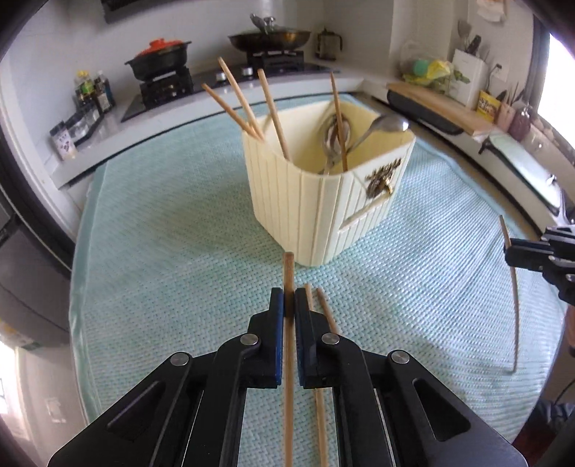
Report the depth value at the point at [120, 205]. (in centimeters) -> 32.8 centimeters.
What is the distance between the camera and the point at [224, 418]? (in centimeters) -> 4.3 centimeters.
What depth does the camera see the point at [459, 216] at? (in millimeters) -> 304 millimeters.
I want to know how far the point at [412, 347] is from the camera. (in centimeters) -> 18.7 centimeters.
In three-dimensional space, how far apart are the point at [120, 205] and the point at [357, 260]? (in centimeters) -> 40.4 centimeters.
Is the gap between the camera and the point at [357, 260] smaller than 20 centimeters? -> Nope.
